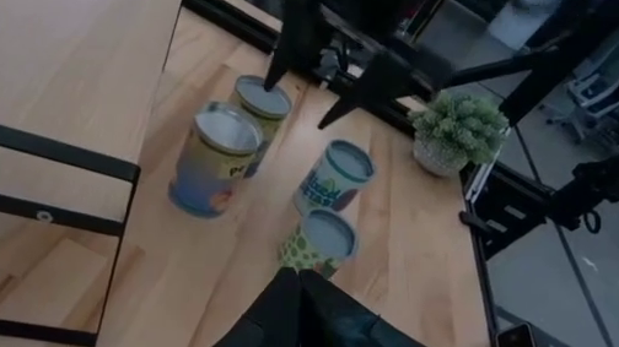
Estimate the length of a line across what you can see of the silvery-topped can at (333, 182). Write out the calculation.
Real size ≈ 5.8 cm
Edge pixels: (313, 168), (354, 197)
Apparent size = √((354 - 313)² + (197 - 168)²) = 50 px
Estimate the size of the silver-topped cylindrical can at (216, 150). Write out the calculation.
Real size ≈ 11.6 cm
Edge pixels: (185, 210), (239, 108)
Apparent size = √((239 - 185)² + (210 - 108)²) = 115 px
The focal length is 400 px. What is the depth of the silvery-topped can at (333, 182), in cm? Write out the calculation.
Depth = focal length × real size / apparent size = 400 × 5.8 / 50 = 46.4 cm
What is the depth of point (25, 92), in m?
0.22
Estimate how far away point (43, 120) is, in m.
0.21
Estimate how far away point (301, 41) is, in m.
0.34
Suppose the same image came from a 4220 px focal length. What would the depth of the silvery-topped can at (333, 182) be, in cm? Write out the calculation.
Depth = focal length × real size / apparent size = 4220 × 5.8 / 50 = 489.5 cm
